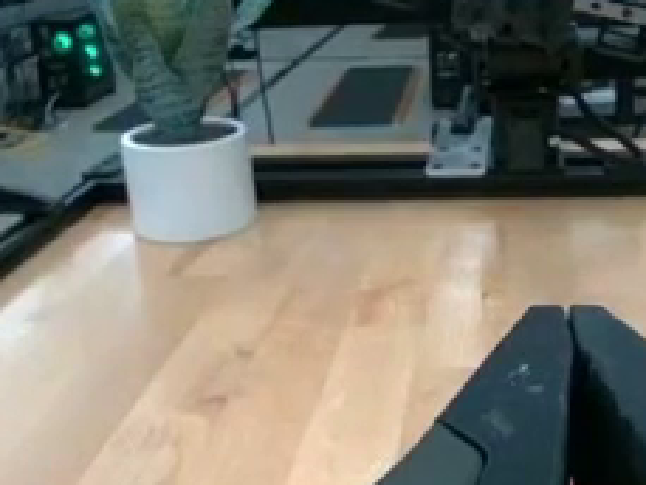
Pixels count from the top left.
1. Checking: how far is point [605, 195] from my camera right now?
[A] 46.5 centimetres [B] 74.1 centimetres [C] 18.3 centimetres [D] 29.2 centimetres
[B] 74.1 centimetres
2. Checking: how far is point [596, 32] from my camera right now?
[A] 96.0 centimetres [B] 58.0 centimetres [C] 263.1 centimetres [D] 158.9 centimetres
[B] 58.0 centimetres
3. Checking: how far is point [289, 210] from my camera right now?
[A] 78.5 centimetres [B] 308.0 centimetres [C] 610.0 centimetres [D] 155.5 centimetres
[A] 78.5 centimetres
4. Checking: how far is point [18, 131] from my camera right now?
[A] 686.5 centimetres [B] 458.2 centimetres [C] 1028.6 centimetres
[B] 458.2 centimetres
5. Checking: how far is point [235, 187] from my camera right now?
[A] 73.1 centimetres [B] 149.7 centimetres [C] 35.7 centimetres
[A] 73.1 centimetres
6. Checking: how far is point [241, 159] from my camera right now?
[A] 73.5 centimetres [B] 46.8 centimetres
[A] 73.5 centimetres
